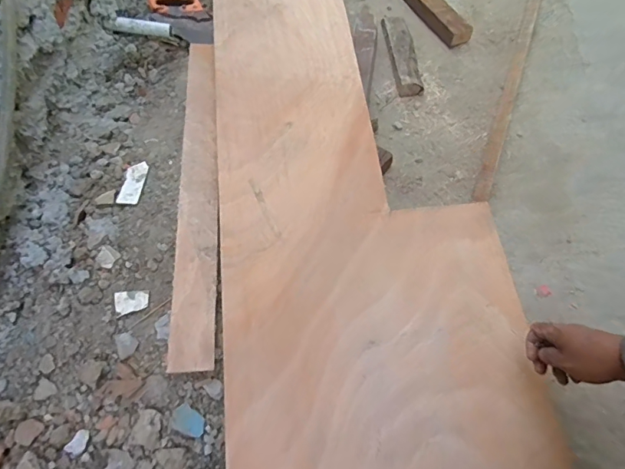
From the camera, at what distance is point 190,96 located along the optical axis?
37.60 inches

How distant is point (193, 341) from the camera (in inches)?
28.36

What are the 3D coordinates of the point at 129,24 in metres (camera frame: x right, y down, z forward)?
(-0.442, -0.508, 1.036)

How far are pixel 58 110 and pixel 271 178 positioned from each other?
468 millimetres

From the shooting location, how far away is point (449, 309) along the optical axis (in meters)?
0.729

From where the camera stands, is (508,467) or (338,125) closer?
(508,467)

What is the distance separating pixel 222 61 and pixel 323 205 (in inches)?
15.83

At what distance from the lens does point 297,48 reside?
0.959m

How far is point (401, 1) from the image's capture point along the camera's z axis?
3.906 feet

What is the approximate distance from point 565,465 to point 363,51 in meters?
0.886

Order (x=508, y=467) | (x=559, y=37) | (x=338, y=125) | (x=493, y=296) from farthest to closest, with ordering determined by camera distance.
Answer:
1. (x=559, y=37)
2. (x=338, y=125)
3. (x=493, y=296)
4. (x=508, y=467)

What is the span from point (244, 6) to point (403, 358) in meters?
0.844

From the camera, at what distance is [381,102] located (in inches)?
40.03

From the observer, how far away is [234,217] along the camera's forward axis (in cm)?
79.3

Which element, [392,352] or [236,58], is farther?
[236,58]

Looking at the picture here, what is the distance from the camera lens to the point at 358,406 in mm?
668

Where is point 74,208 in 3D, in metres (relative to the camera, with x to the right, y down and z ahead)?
(-0.441, -0.050, 0.823)

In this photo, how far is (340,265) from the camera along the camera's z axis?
0.758 meters

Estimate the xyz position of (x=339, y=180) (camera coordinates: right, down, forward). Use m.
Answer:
(0.051, -0.102, 0.825)

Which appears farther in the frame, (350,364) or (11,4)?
(11,4)

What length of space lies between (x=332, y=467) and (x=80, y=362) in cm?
42.0

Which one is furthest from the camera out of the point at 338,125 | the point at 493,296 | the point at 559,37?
the point at 559,37

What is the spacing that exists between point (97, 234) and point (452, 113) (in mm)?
783
